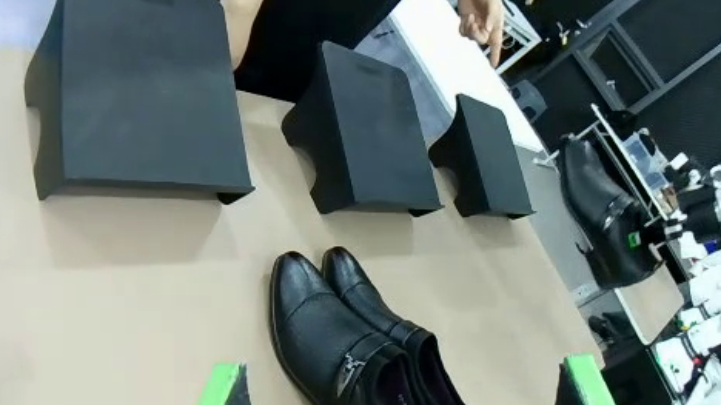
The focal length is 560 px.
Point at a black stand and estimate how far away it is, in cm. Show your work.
Pixel: (475, 148)
Edges: (456, 101), (492, 214)
Size in the image = sqrt((492 - 456)^2 + (214 - 101)^2) = 119 px
Real size ≈ 23.5 cm
Distance = focal length * real size / size in the image = 560 * 23.5 / 119 = 110.6 cm
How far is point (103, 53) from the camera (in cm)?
46.6
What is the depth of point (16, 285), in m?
0.380
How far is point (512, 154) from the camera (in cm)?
120.4
